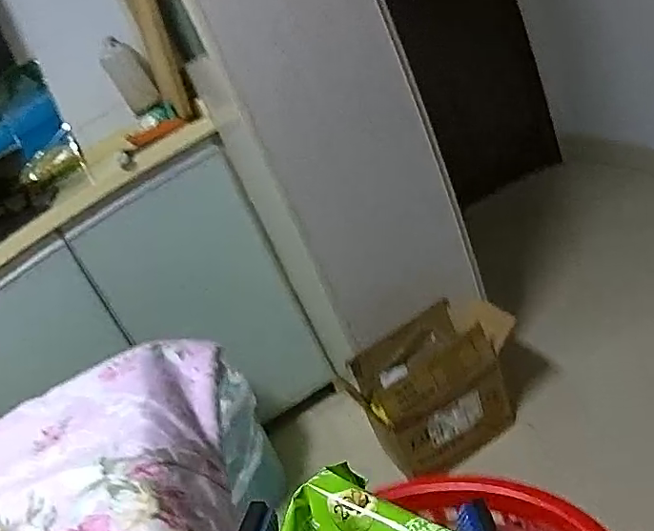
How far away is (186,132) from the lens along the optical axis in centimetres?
119.7

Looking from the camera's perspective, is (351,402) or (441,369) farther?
(351,402)

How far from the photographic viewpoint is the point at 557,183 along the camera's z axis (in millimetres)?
2133

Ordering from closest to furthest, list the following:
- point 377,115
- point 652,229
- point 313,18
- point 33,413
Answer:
point 33,413
point 313,18
point 377,115
point 652,229

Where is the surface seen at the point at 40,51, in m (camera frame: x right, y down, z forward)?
(-0.829, -0.655, 1.494)

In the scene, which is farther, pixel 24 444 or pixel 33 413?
pixel 33 413

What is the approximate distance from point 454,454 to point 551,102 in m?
1.700

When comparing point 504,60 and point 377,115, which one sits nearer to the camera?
point 377,115

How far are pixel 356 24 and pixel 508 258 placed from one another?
102.0 centimetres

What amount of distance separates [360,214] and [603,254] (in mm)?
899

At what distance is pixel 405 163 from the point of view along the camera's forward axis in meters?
1.102

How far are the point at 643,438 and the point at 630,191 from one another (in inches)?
45.32

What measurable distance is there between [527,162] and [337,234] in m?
1.491

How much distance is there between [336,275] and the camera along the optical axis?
1.113 m

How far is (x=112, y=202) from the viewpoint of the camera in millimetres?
1171

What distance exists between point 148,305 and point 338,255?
1.489 ft

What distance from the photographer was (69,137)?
159.1cm

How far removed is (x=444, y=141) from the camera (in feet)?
7.020

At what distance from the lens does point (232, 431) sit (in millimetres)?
1135

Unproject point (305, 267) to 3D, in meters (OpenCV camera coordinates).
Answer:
(-0.042, 0.003, 1.165)

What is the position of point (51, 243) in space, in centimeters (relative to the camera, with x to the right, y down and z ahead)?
(-57.7, -6.6, 114.0)

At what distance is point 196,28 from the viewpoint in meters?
0.913

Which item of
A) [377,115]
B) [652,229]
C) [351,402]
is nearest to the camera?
[377,115]
